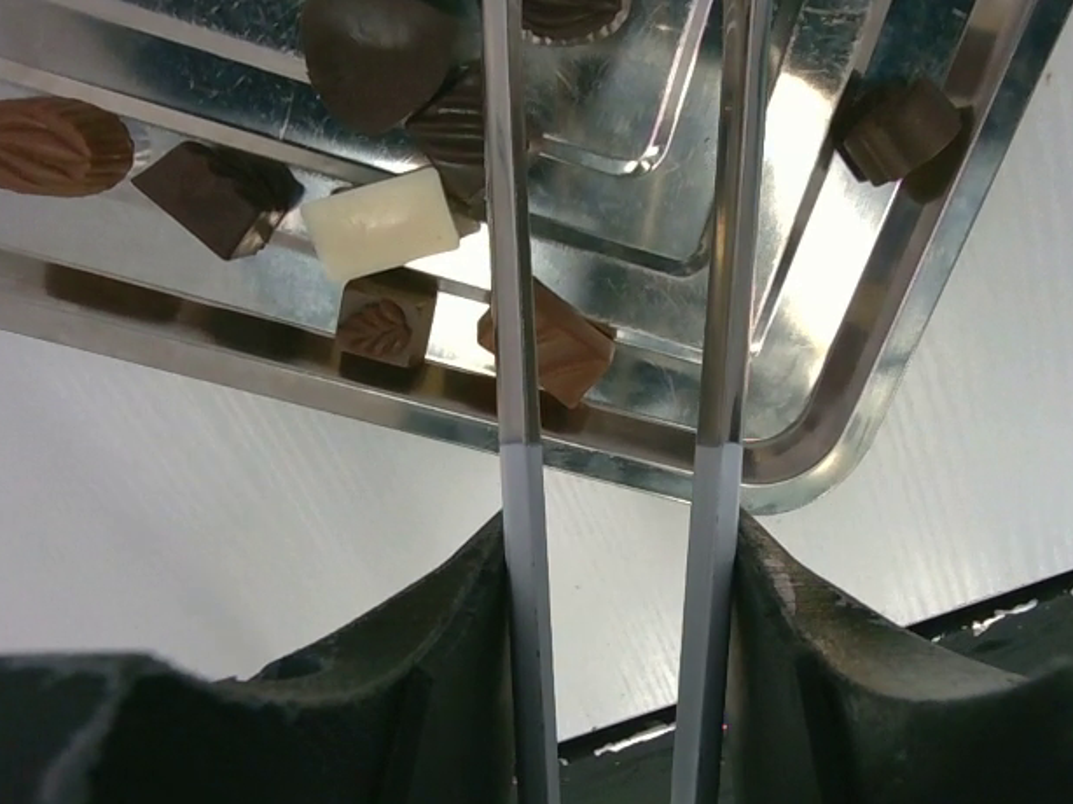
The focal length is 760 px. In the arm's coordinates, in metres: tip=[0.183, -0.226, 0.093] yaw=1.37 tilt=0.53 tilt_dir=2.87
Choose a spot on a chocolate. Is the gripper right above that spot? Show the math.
Chocolate: at (41, 144)
Spot straight below the gripper: (612, 388)
Offset right in the image ≈ -0.137 m
Offset up in the image ≈ 0.070 m
Image right, in the arm's axes = (cos(yaw), sin(yaw)) = (cos(1.37), sin(1.37)) = (0.199, 0.980)
Image up, in the arm's axes = (-sin(yaw), cos(yaw)) = (-0.980, 0.199)
Move = offset right × image right + offset up × image up = -0.137 × (0.199, 0.980) + 0.070 × (-0.980, 0.199) = (-0.096, -0.120) m
Goal = tip + move = (0.183, -0.226) + (-0.096, -0.120) = (0.087, -0.346) m
Length of the move = √((-0.096)² + (-0.120)²) = 0.154 m
Lined up (within 0.02 m)? 0.154 ≥ 0.02, so no
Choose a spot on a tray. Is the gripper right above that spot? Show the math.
Tray: at (180, 62)
Spot straight below the gripper: (612, 388)
Offset right in the image ≈ -0.108 m
Offset up in the image ≈ 0.090 m
Image right, in the arm's axes = (cos(yaw), sin(yaw)) = (cos(1.37), sin(1.37)) = (0.199, 0.980)
Image up, in the arm's axes = (-sin(yaw), cos(yaw)) = (-0.980, 0.199)
Move = offset right × image right + offset up × image up = -0.108 × (0.199, 0.980) + 0.090 × (-0.980, 0.199) = (-0.110, -0.088) m
Goal = tip + move = (0.183, -0.226) + (-0.110, -0.088) = (0.073, -0.314) m
Length of the move = √((-0.110)² + (-0.088)²) = 0.141 m
Lined up (within 0.02 m)? 0.141 ≥ 0.02, so no
